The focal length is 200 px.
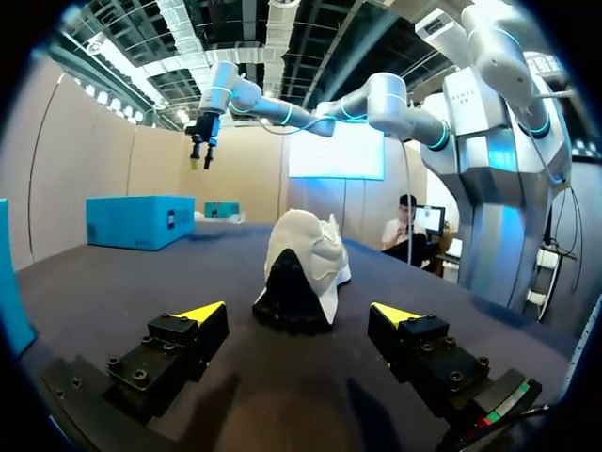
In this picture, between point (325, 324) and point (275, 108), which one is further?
point (275, 108)

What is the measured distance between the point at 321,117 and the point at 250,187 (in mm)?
1829

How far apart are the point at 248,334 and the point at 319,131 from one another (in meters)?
0.839

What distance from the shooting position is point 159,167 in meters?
2.116

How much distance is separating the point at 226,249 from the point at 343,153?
175.0 cm

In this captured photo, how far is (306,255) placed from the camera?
0.187 meters

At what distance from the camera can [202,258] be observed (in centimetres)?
40.6

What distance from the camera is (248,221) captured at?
250.3 cm

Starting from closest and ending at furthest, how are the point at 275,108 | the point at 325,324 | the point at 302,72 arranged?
the point at 325,324, the point at 275,108, the point at 302,72

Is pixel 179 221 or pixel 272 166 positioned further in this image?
pixel 272 166

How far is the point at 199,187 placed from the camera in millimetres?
2439

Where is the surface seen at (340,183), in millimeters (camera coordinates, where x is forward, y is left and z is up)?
(2379, -512, 586)

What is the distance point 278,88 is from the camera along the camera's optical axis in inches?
159.43

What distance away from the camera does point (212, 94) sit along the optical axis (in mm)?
465

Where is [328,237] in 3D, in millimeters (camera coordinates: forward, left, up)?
(213, -31, -8)

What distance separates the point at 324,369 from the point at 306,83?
605.5cm

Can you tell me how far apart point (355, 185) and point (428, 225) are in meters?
1.119

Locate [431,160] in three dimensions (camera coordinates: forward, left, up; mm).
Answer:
(581, -483, 257)

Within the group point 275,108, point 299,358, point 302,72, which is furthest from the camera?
point 302,72

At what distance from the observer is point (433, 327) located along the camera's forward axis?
6.2 centimetres

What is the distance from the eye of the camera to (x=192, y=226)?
2.401 feet

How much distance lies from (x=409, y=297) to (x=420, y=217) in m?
2.537

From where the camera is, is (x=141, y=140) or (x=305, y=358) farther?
(x=141, y=140)
